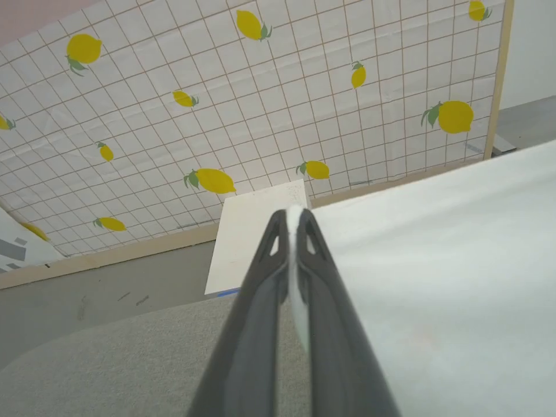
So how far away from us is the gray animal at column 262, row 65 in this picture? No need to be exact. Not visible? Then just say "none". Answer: none
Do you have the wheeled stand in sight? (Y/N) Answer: N
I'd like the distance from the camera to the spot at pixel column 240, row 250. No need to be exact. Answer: Roughly 59 centimeters from the viewpoint.
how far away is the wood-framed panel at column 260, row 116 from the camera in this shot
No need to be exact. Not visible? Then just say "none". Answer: I'd say 60 centimeters.
